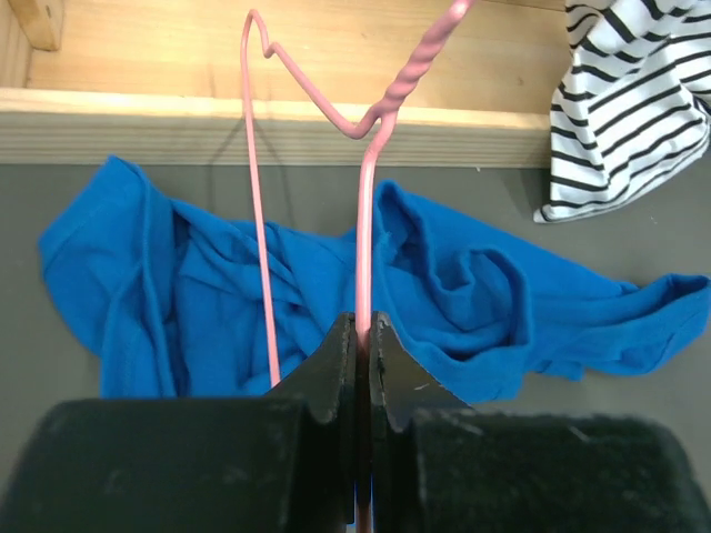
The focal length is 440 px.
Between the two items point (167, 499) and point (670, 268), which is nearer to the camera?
point (167, 499)

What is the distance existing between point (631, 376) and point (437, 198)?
0.204m

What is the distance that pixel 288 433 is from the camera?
0.034 m

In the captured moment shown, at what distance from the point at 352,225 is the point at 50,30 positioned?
0.254 m

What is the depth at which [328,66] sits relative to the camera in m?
0.378

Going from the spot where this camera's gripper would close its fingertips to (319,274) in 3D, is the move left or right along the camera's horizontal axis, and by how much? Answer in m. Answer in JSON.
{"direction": "left", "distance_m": 0.025}

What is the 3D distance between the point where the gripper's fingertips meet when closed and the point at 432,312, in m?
0.128

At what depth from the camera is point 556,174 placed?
340mm

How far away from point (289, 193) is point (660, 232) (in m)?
0.345

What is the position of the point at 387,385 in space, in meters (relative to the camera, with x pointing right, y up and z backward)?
(0.005, -0.023, -0.084)

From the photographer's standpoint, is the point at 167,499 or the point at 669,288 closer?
the point at 167,499

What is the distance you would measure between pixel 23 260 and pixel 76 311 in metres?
0.052

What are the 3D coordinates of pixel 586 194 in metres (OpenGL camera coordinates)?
(0.178, 0.057, -0.341)

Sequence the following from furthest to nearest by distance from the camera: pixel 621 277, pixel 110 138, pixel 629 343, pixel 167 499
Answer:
pixel 621 277
pixel 629 343
pixel 110 138
pixel 167 499

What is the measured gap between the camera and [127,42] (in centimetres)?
33.6

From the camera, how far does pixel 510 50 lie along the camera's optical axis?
450 millimetres

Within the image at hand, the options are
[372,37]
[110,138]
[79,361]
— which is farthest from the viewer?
[372,37]

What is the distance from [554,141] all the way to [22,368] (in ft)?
1.271

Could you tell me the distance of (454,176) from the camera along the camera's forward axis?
369 mm

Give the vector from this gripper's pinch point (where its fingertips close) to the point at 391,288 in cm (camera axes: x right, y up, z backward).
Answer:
(1.8, 0.6, -12.1)

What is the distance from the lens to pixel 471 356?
25.3 centimetres

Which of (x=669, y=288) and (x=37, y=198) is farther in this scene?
(x=669, y=288)

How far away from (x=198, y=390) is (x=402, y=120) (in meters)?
0.220

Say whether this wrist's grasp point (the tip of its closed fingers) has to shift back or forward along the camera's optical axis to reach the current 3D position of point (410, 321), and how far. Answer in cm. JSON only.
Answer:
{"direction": "forward", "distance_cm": 11.1}

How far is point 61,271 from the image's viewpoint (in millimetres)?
245

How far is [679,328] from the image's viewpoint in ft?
1.060

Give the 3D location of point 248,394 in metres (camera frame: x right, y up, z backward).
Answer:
(-0.059, -0.066, -0.224)
